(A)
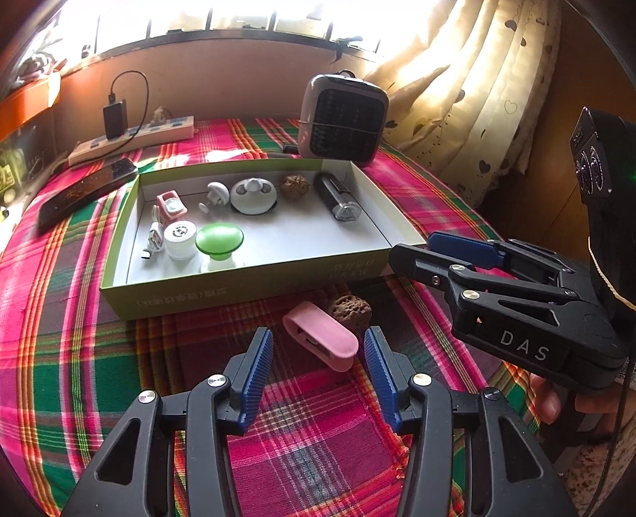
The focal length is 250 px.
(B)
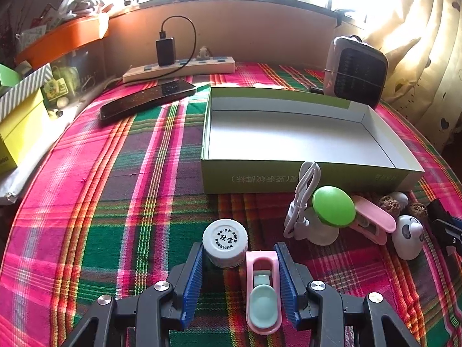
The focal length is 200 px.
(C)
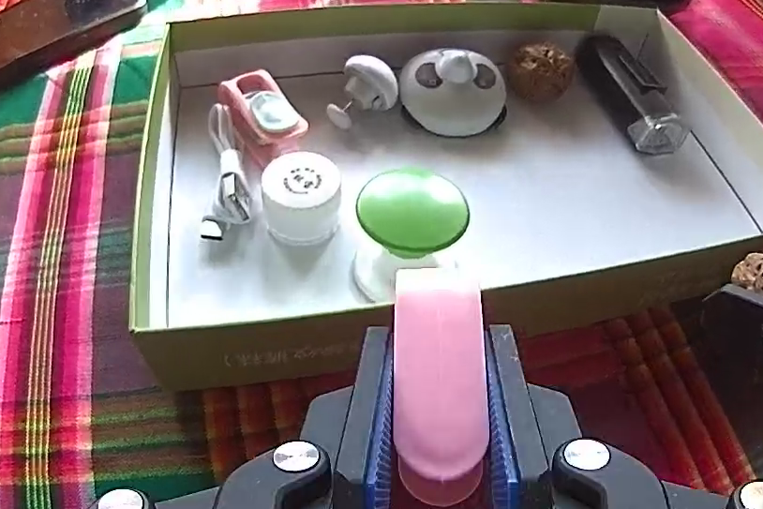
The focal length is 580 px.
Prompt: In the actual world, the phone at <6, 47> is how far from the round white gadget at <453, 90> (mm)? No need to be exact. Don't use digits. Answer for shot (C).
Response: two hundred thirty-three millimetres

